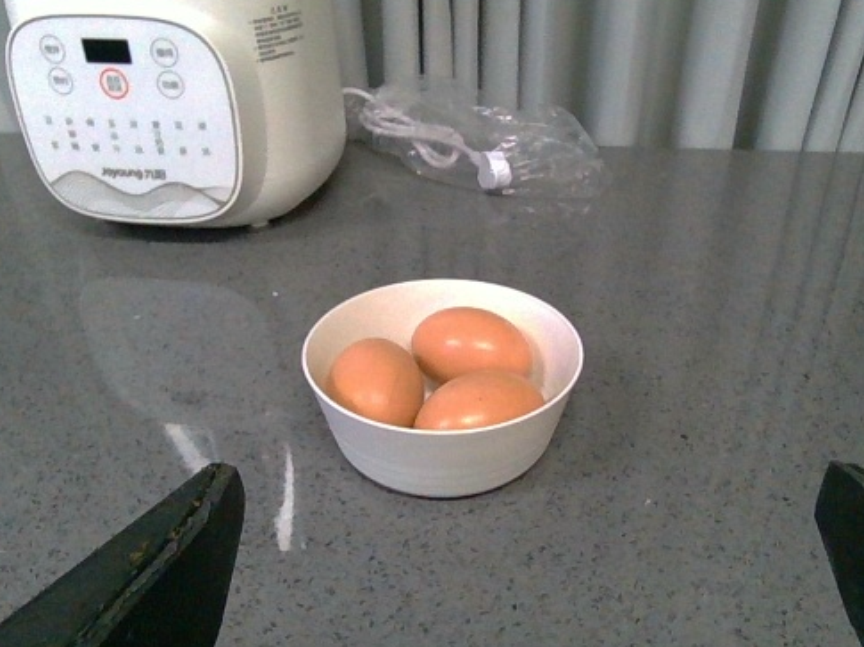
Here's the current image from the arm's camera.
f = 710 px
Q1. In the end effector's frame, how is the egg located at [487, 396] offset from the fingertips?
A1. Right: 0.002 m; down: 0.092 m; forward: 0.148 m.

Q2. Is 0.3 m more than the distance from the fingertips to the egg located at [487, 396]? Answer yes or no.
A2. Yes.

